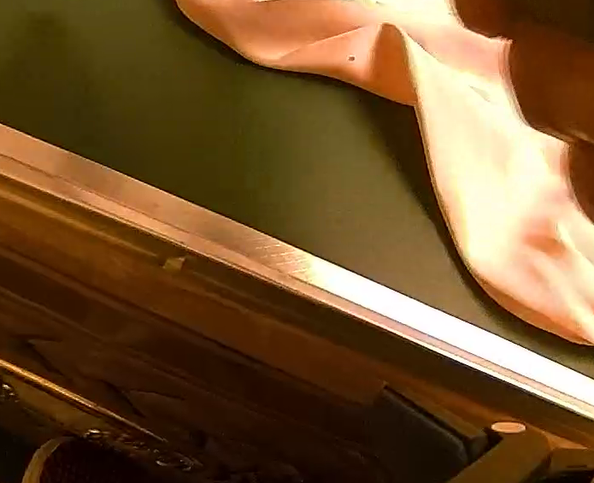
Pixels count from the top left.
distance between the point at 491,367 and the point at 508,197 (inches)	3
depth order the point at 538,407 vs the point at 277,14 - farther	point at 277,14
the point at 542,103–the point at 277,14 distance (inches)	6
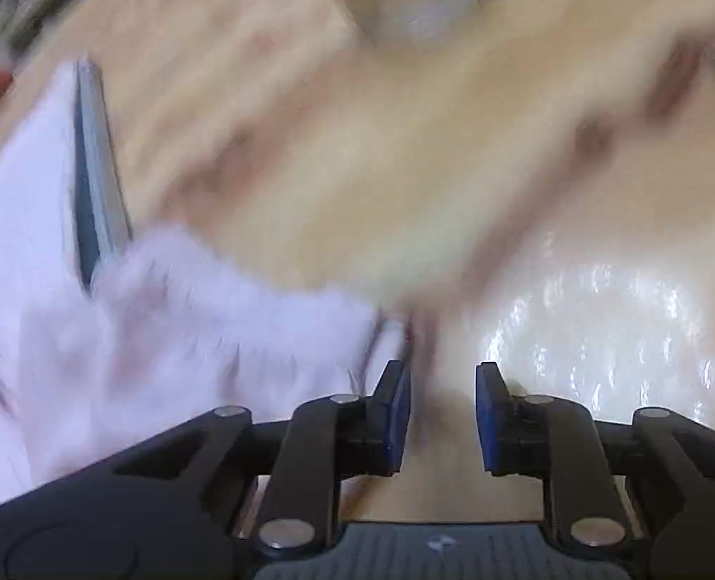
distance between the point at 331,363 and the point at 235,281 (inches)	3
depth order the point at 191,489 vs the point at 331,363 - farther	point at 331,363
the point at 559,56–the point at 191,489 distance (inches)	9
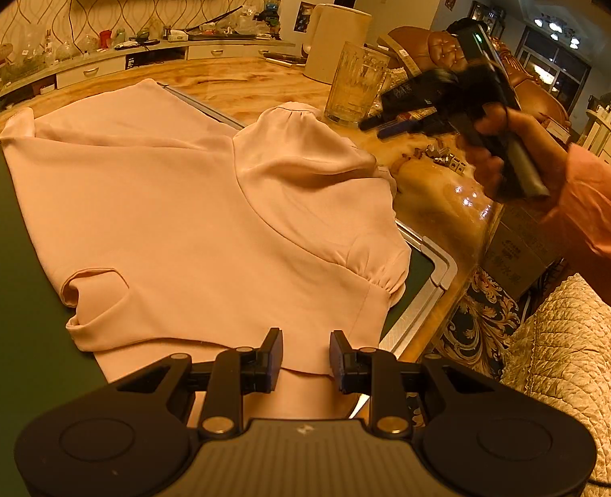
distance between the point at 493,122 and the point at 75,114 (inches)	22
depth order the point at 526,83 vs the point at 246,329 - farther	point at 526,83
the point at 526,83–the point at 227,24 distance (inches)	77
